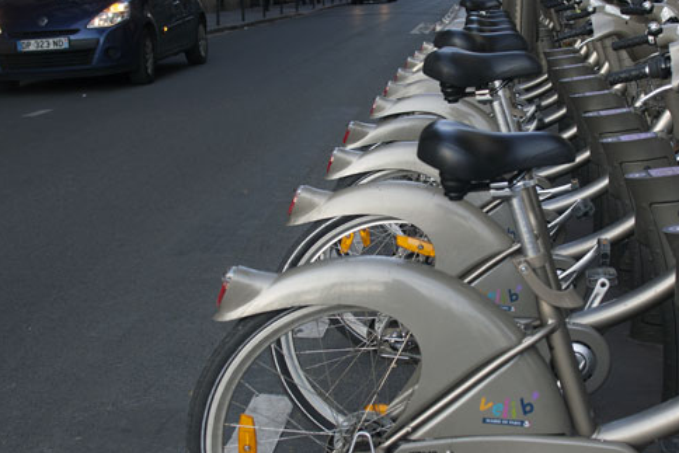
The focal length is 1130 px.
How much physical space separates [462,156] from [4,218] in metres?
5.18

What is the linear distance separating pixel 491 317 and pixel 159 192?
18.2 feet

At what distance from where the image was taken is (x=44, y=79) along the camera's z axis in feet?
47.5

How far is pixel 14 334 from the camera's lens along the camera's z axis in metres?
4.90

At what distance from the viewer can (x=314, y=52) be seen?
2033cm

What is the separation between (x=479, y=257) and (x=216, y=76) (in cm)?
1308

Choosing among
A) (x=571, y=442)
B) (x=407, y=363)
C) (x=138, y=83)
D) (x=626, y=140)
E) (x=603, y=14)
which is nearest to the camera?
(x=571, y=442)

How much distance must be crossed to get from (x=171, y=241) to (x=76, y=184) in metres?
2.03

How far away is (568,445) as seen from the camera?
2.51 metres

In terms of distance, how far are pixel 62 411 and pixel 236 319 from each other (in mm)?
1633

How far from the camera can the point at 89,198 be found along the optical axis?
7.75 metres

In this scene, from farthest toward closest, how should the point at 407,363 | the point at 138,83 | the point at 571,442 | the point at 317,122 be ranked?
the point at 138,83 > the point at 317,122 > the point at 407,363 > the point at 571,442

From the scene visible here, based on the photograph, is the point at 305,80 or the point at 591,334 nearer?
the point at 591,334

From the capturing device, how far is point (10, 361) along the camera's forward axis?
15.0 feet

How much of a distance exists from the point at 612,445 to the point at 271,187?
567cm

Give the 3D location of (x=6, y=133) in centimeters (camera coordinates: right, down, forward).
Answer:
(-307, -86, 1079)

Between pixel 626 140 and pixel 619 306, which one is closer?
pixel 619 306

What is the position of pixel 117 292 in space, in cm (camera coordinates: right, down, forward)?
(-105, 31, 549)

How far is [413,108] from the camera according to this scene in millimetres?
5151

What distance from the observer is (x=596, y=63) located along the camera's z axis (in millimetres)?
5876

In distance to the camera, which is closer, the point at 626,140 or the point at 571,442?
the point at 571,442

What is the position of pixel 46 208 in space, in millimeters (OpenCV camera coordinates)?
(-1864, -118, 7451)

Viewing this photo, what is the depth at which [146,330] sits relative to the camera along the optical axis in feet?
16.2
